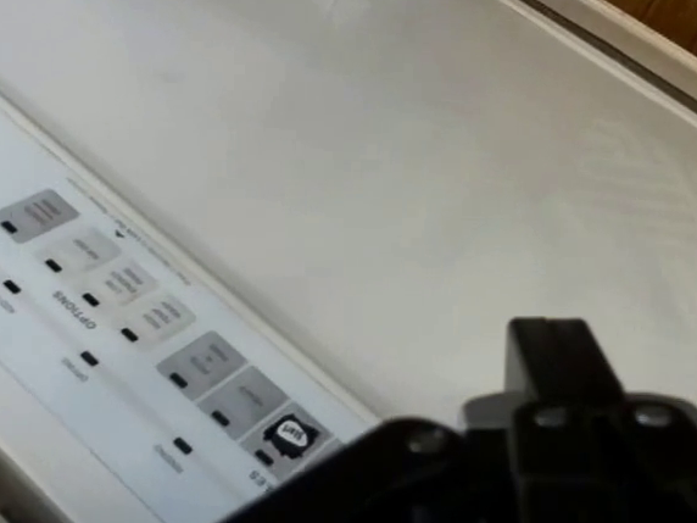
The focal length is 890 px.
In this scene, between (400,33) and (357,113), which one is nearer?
(357,113)

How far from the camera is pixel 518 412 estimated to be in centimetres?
12.8

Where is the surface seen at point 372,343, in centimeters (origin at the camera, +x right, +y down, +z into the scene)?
(0.9, 3.0, 32.2)

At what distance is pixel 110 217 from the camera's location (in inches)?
12.47

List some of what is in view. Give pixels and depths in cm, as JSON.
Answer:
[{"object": "start button", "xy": [290, 433], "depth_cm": 27.2}]

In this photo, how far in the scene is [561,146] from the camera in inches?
21.02

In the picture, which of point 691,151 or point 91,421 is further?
point 691,151

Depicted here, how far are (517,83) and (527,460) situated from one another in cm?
50.6

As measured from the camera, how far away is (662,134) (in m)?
0.621

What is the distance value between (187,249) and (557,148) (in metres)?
0.288

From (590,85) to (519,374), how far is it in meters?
0.536

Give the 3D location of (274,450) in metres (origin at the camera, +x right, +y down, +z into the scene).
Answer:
(-0.022, 0.056, 0.266)

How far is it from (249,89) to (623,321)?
210 millimetres

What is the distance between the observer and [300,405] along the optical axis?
28.0cm

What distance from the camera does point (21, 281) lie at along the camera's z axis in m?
0.286

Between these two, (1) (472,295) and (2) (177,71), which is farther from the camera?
(2) (177,71)

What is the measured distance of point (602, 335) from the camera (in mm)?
388

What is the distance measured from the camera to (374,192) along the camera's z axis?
1.337 ft
